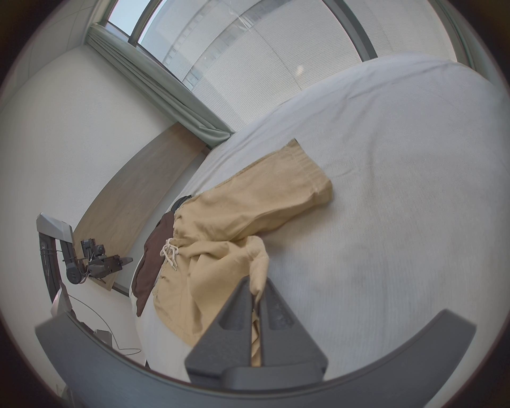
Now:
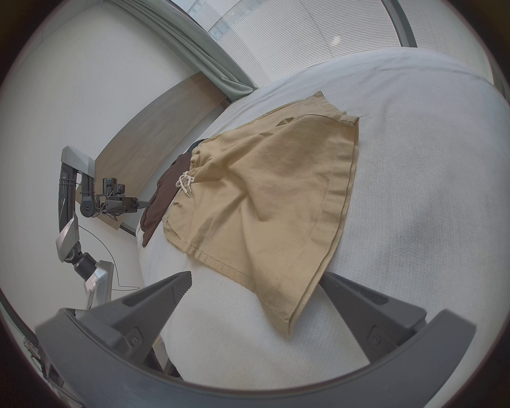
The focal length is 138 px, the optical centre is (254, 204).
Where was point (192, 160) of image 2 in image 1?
[175, 227]
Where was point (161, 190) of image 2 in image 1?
[149, 255]
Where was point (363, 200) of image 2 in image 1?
[356, 302]
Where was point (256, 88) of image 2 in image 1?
[232, 132]
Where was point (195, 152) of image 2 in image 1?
[177, 215]
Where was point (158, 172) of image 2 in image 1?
[146, 228]
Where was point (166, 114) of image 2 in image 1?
[148, 168]
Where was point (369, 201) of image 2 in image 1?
[363, 303]
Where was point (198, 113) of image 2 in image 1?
[179, 164]
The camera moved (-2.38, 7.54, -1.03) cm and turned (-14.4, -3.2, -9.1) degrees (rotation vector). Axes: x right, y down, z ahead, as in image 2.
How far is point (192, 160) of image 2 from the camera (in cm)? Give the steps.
In image 1: (175, 227)
Lens distortion: too large to triangulate
Depth by eye ≈ 41.1 cm
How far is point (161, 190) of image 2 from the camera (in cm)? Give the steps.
In image 1: (149, 255)
Lens distortion: too large to triangulate
Depth by eye ≈ 49.3 cm
